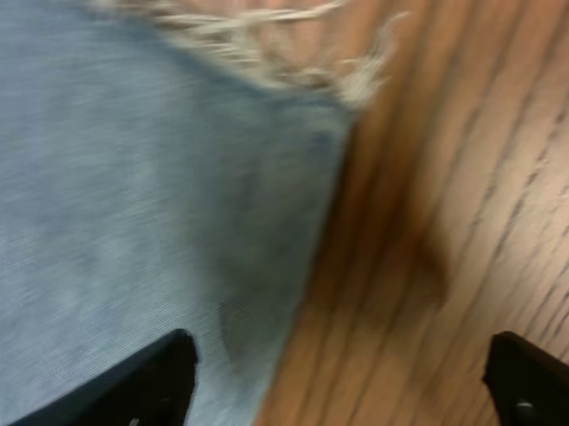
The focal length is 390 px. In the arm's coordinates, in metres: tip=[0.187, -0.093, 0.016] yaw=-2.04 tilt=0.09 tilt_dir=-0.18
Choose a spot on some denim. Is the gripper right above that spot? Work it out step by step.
Denim: at (153, 166)
Going straight down, the gripper lands at: (343, 298)
Offset right in the image ≈ -0.054 m
Offset up in the image ≈ 0.040 m
Image right, in the arm's axes = (cos(yaw), sin(yaw)) = (cos(-2.04), sin(-2.04)) = (-0.452, -0.892)
Image up, in the arm's axes = (-sin(yaw), cos(yaw)) = (0.892, -0.452)
Move = offset right · image right + offset up · image up = -0.054 · (-0.452, -0.892) + 0.040 · (0.892, -0.452) = (0.060, 0.030) m
Target = tip + move = (0.187, -0.093) + (0.060, 0.030) = (0.247, -0.063) m
Distance to move = √(0.060² + 0.030²) = 0.067 m
Lined up (within 0.02 m)? 0.067 ≥ 0.02, so no
